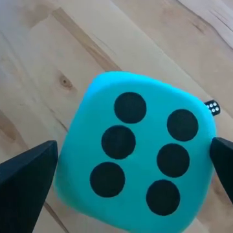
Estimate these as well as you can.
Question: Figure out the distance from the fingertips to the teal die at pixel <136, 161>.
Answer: ~7 mm

